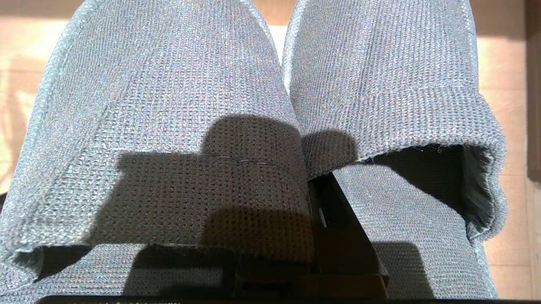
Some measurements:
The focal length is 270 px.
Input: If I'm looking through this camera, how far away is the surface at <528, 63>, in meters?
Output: about 0.612 m
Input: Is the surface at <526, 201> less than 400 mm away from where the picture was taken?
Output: no
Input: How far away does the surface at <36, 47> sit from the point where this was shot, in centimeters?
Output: about 58.7 cm
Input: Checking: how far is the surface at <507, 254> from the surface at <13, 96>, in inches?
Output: about 44.1 in
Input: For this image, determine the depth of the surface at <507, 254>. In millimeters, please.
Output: about 585 mm
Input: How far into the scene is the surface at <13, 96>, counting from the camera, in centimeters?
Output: about 57.9 cm
